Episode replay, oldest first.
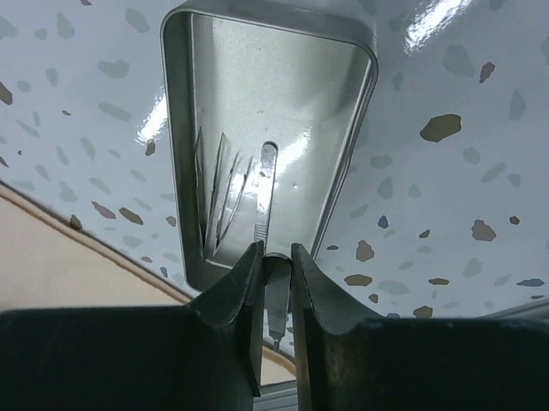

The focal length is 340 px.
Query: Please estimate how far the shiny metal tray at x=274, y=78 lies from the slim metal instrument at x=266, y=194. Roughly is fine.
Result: about 7cm
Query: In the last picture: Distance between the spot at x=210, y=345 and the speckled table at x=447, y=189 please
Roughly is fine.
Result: about 18cm
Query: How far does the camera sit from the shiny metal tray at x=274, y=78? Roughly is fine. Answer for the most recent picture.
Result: about 16cm
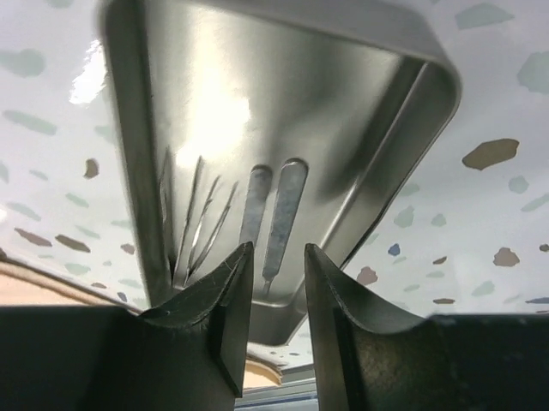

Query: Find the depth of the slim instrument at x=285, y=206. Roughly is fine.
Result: about 16cm
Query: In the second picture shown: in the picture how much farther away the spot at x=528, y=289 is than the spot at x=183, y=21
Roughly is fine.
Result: about 10cm
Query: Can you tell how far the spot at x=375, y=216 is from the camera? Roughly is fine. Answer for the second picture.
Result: about 12cm
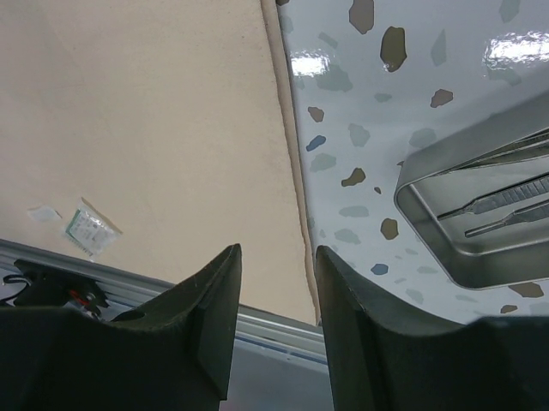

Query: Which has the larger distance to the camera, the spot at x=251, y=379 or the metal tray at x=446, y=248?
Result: the spot at x=251, y=379
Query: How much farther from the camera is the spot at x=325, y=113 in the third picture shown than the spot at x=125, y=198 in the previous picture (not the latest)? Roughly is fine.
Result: 3cm
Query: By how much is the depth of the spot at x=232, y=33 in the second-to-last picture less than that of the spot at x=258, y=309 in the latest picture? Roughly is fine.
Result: 29cm
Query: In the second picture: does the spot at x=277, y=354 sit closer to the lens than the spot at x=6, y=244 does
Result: no
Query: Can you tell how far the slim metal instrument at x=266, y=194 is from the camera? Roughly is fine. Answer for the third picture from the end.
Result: about 22cm
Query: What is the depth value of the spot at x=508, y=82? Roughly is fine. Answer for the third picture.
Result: about 15cm
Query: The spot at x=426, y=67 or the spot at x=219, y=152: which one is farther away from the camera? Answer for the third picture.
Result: the spot at x=219, y=152
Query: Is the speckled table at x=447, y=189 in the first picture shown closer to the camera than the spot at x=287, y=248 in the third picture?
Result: yes
